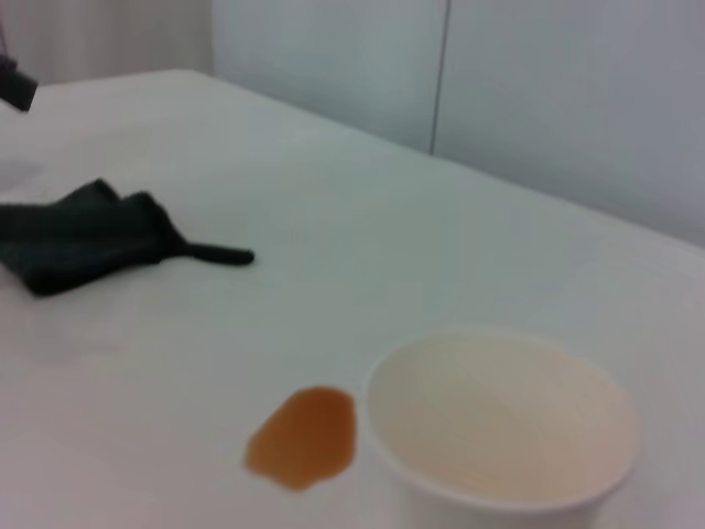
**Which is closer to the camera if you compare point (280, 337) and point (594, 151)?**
Point (280, 337).

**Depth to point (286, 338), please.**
34.5 cm.

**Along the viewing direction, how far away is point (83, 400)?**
29.7 cm.

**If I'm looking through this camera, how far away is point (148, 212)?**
41.1 cm.

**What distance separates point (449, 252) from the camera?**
43.8 cm.

